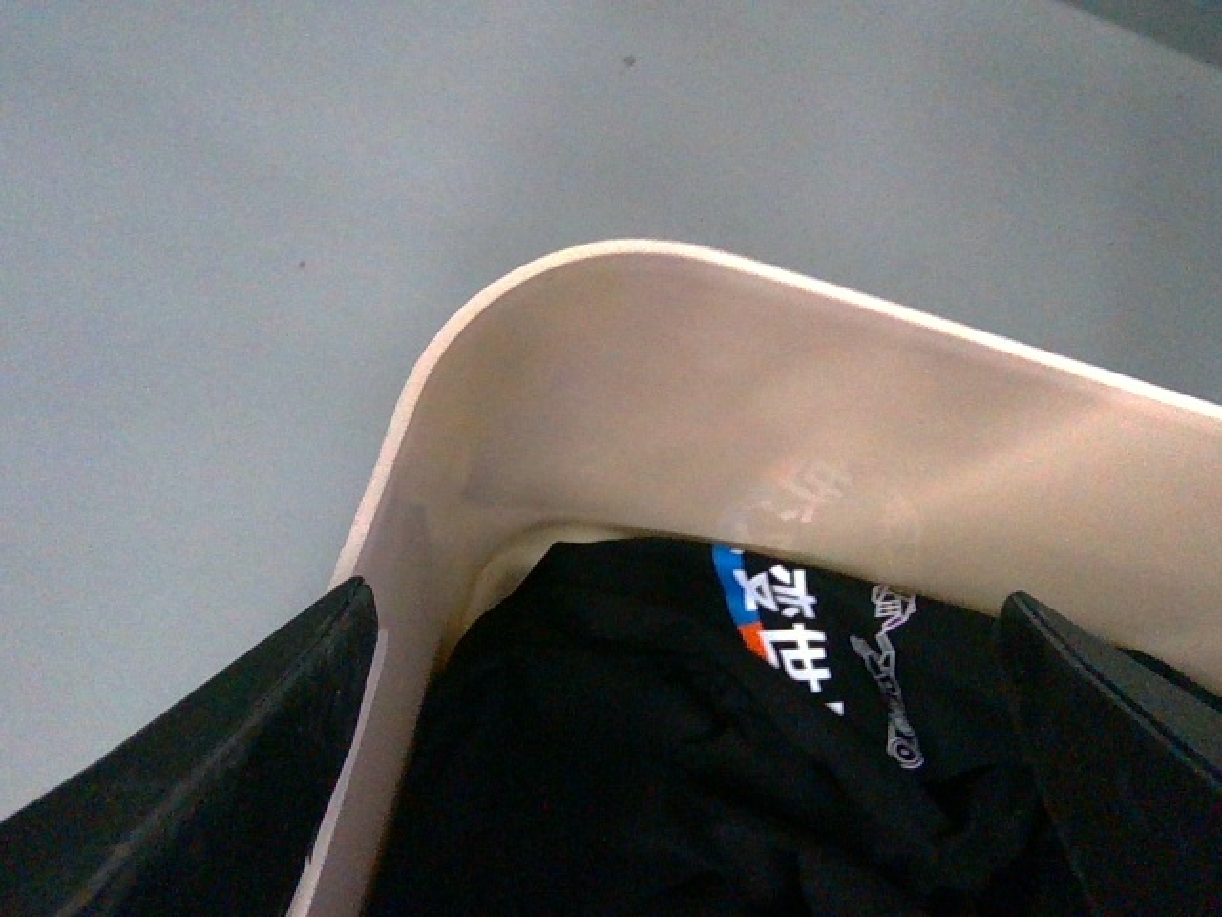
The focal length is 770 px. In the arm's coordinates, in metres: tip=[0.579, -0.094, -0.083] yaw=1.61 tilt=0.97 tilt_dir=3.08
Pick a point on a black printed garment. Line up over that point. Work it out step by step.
Black printed garment: pixel (611, 763)
Spot straight below the gripper: (541, 746)
Error right in the picture ~ 0.027 m
Error up in the picture ~ -0.005 m
Picture right, in the arm's axes = (cos(yaw), sin(yaw)) = (cos(1.61), sin(1.61)) = (-0.039, 0.999)
Picture up, in the arm's axes = (-sin(yaw), cos(yaw)) = (-0.999, -0.039)
Move = error right * picture right + error up * picture up = 0.027 * (-0.039, 0.999) + (-0.005) * (-0.999, -0.039) = (0.004, 0.027) m
Goal = tip + move = (0.579, -0.094) + (0.004, 0.027) = (0.583, -0.067) m
Distance to move = sqrt(0.004**2 + 0.027**2) = 0.027 m
Already lined up (within 0.02 m)? 0.027 >= 0.02, so no
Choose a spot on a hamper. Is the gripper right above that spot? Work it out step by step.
Hamper: pixel (766, 400)
Spot straight below the gripper: (541, 746)
Error right in the picture ~ 0.043 m
Error up in the picture ~ 0.076 m
Picture right, in the arm's axes = (cos(yaw), sin(yaw)) = (cos(1.61), sin(1.61)) = (-0.039, 0.999)
Picture up, in the arm's axes = (-sin(yaw), cos(yaw)) = (-0.999, -0.039)
Move = error right * picture right + error up * picture up = 0.043 * (-0.039, 0.999) + 0.076 * (-0.999, -0.039) = (-0.078, 0.040) m
Goal = tip + move = (0.579, -0.094) + (-0.078, 0.040) = (0.501, -0.054) m
Distance to move = sqrt((-0.078)**2 + 0.040**2) = 0.088 m
Lined up (within 0.02 m)? 0.088 >= 0.02, so no
